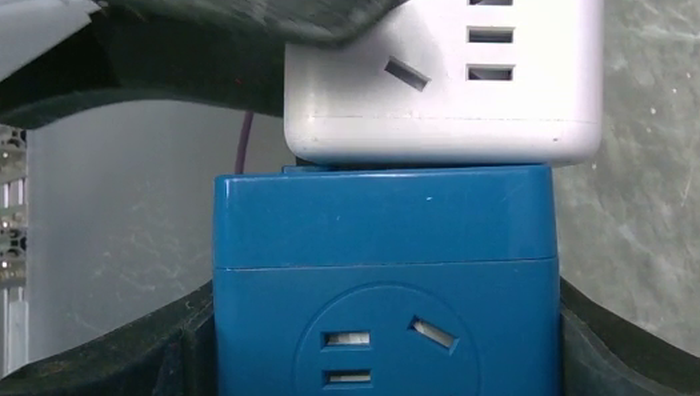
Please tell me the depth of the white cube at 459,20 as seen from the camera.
0.094m
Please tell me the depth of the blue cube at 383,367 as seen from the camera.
0.095m
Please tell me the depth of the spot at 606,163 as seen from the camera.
0.318m
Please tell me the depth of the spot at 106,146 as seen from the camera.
0.593m
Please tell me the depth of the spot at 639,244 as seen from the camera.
0.304m
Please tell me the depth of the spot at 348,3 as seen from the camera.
0.079m
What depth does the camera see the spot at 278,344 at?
0.097m
